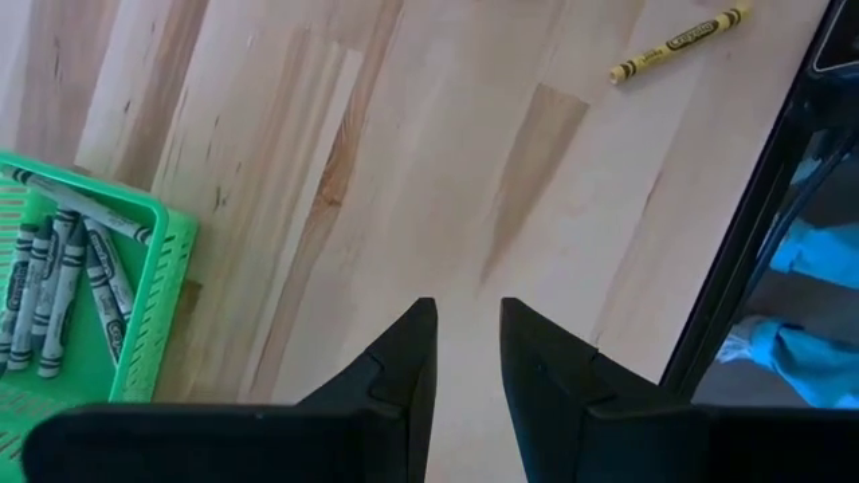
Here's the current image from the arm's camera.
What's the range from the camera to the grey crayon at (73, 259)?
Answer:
23.5 centimeters
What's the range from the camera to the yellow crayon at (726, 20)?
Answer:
22.9 centimeters
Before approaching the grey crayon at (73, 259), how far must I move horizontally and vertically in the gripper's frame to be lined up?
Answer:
Left 20.7 centimeters and down 3.2 centimeters
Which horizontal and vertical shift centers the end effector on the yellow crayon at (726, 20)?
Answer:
Right 14.6 centimeters and up 9.0 centimeters
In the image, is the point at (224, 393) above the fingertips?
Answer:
No
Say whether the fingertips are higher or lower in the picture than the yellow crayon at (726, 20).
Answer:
Lower
